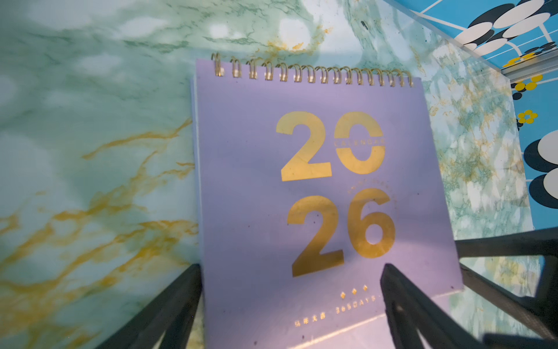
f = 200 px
(1) If you stretched a string from the spot at pixel [116, 141] straight to the spot at pixel [270, 322], how long would it be, in cm? No need to be exact. Reply in plain English.
Solution: As the crow flies, the spot at pixel [116, 141] to the spot at pixel [270, 322] is 11cm.
(2) Which of the spot at pixel [133, 27] or the spot at pixel [440, 229] is the shorter distance from the camera? Reply in plain English.
Solution: Depth-wise, of the spot at pixel [133, 27] and the spot at pixel [440, 229], the nearer is the spot at pixel [133, 27].
(3) The spot at pixel [116, 141] — depth, in cm? No need to be exact. Reply in plain English.
Solution: The picture puts the spot at pixel [116, 141] at a depth of 9cm.
